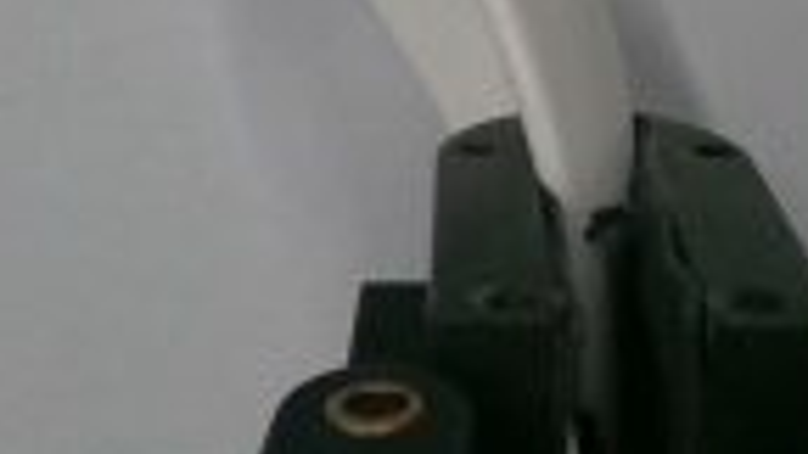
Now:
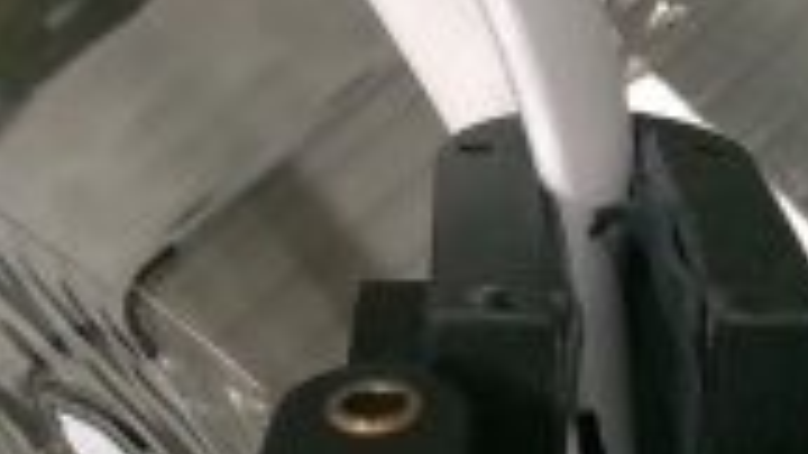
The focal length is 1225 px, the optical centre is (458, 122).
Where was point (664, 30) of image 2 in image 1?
out of view
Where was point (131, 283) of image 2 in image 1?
out of view
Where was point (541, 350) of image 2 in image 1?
on the gripper
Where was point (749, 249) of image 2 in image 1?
on the gripper
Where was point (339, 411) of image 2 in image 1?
on the gripper
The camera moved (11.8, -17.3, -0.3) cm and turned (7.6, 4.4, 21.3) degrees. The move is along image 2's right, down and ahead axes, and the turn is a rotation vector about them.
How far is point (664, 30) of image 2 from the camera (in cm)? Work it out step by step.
In image 1: out of view, so can't triangulate
Depth ≈ 19.2 cm
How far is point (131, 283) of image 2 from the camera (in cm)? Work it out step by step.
In image 1: out of view, so can't triangulate
Depth ≈ 18.9 cm
